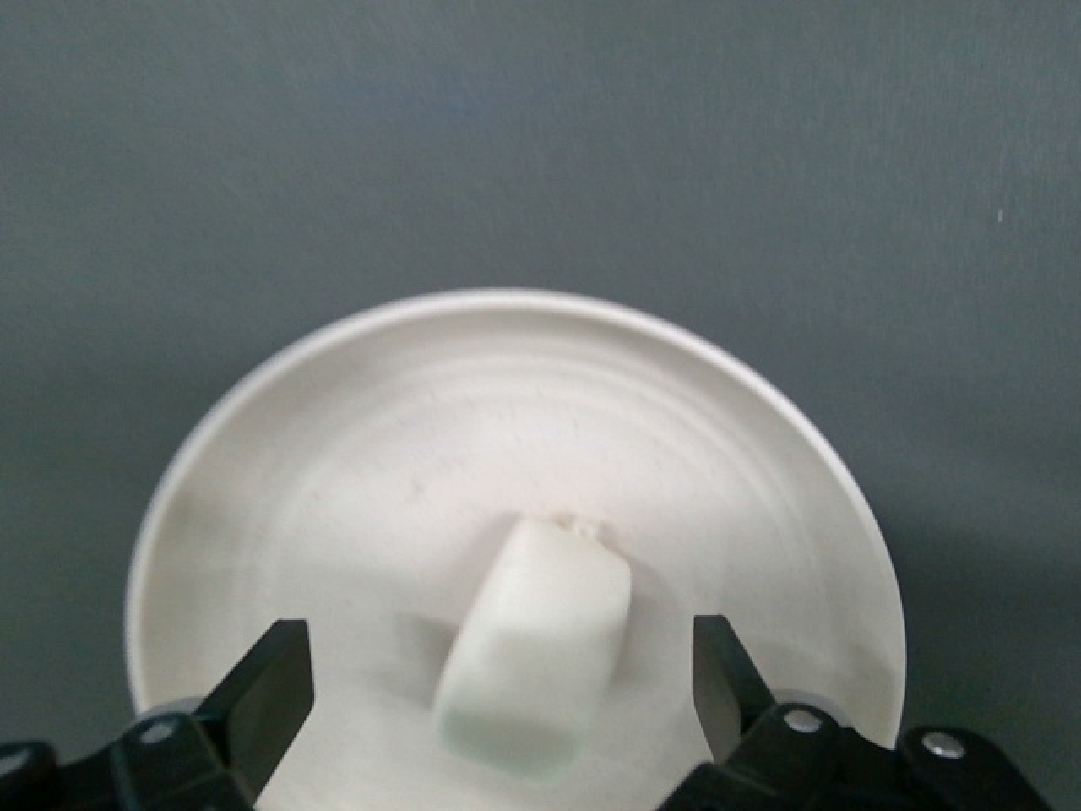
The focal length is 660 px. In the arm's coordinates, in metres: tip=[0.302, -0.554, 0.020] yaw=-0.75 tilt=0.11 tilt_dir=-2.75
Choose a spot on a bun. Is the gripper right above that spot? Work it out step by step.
Bun: pixel (532, 647)
Where the gripper would land: (504, 660)
Offset right in the picture ≈ 0.007 m
Offset up in the picture ≈ 0.004 m
Picture right, in the arm's axes = (cos(yaw), sin(yaw)) = (cos(-0.75), sin(-0.75)) = (0.732, -0.682)
Picture up, in the arm's axes = (-sin(yaw), cos(yaw)) = (0.682, 0.732)
Move = offset right × picture right + offset up × picture up = 0.007 × (0.732, -0.682) + 0.004 × (0.682, 0.732) = (0.008, -0.002) m
New position = tip + move = (0.302, -0.554) + (0.008, -0.002) = (0.310, -0.556) m
Distance to move = √(0.008² + (-0.002)²) = 0.008 m
Lined up (within 0.02 m)? 0.008 < 0.02, so yes
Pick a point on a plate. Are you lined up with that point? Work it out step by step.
Plate: pixel (338, 441)
Where the gripper would land: (504, 660)
Offset right in the picture ≈ -0.048 m
Offset up in the picture ≈ 0.051 m
Picture right, in the arm's axes = (cos(yaw), sin(yaw)) = (cos(-0.75), sin(-0.75)) = (0.732, -0.682)
Picture up, in the arm's axes = (-sin(yaw), cos(yaw)) = (0.682, 0.732)
Move = offset right × picture right + offset up × picture up = -0.048 × (0.732, -0.682) + 0.051 × (0.682, 0.732) = (0.000, 0.070) m
New position = tip + move = (0.302, -0.554) + (0.000, 0.070) = (0.302, -0.484) m
Distance to move = √(0.000² + 0.070²) = 0.070 m
Lined up (within 0.02 m)? 0.070 ≥ 0.02, so no
